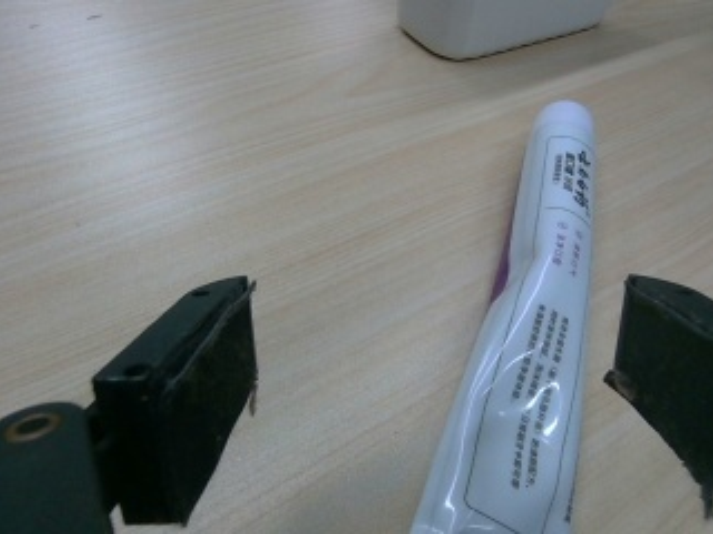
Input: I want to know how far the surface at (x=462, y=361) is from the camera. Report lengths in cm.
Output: 15.8cm
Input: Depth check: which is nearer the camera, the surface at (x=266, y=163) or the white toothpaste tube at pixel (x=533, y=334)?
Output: the white toothpaste tube at pixel (x=533, y=334)
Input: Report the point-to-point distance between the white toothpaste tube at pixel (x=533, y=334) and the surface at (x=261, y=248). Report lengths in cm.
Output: 10.5cm
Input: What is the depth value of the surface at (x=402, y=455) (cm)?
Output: 13.8cm
